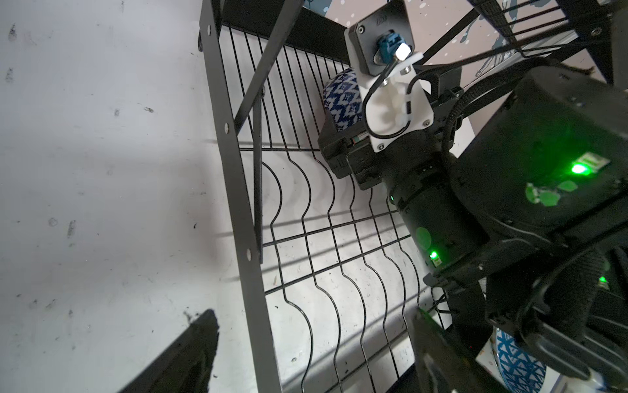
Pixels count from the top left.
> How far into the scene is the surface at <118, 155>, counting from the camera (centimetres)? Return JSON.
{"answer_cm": 18.3}
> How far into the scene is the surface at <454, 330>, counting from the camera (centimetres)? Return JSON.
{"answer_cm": 30.3}
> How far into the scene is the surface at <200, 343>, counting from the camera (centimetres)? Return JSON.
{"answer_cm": 8.1}
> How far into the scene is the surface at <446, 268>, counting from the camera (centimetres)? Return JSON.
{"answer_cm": 14.9}
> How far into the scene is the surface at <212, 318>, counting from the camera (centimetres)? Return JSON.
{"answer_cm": 9.2}
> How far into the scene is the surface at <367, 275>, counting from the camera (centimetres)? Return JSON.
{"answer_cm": 26.9}
